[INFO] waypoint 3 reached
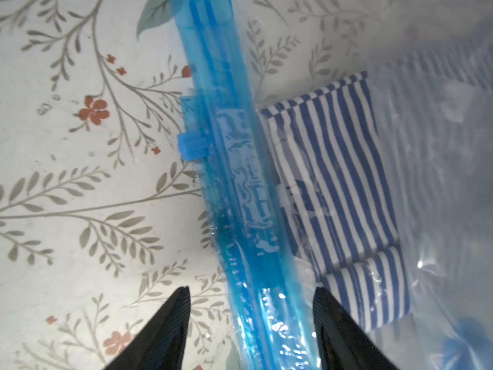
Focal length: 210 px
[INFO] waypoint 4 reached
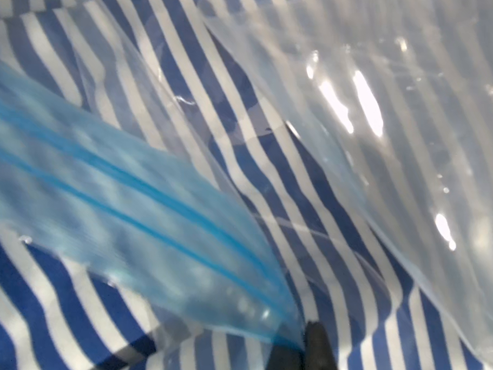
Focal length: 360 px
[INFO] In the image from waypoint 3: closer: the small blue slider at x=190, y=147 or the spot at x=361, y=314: the small blue slider at x=190, y=147
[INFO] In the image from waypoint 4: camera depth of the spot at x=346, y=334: 4.9 inches
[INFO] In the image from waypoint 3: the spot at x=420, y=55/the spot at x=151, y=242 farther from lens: the spot at x=420, y=55
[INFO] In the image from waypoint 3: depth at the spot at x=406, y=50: 6.1 inches
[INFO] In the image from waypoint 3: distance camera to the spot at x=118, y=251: 4.4 inches
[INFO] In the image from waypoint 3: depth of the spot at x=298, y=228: 5.2 inches
